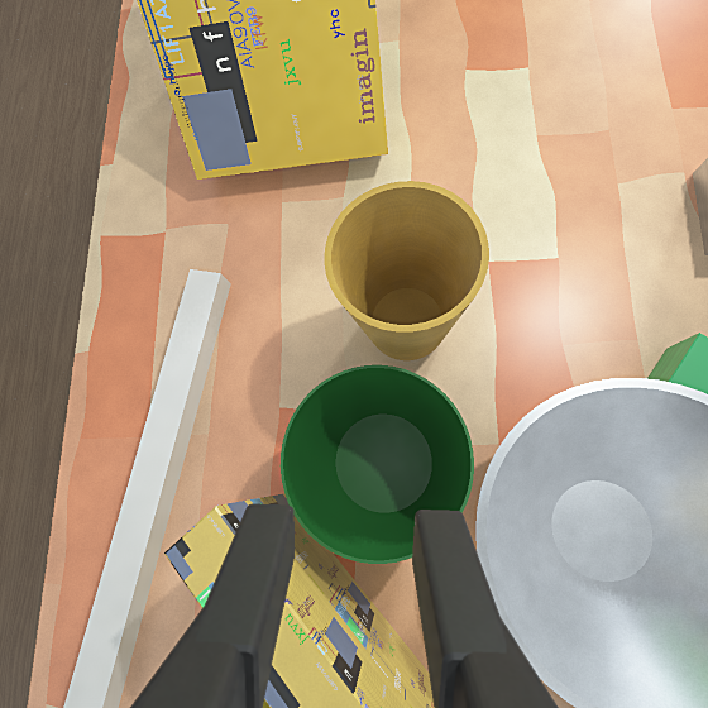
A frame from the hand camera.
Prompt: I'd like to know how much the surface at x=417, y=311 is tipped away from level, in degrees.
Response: ~0 degrees

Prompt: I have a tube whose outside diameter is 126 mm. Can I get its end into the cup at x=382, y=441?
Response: No

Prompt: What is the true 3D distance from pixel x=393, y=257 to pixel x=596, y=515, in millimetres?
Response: ~173 mm

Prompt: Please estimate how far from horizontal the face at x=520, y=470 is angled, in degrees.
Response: ~51 degrees

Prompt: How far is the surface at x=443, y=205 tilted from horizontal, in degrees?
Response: ~83 degrees

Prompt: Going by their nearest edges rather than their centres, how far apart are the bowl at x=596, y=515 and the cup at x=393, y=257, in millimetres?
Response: ~52 mm

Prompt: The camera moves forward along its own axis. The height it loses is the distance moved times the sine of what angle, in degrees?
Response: ~74 degrees

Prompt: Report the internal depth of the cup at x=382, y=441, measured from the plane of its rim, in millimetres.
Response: ~64 mm

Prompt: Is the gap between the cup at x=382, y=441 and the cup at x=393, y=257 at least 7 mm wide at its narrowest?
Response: Yes

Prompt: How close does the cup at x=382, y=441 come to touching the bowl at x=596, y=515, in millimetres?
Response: ~6 mm

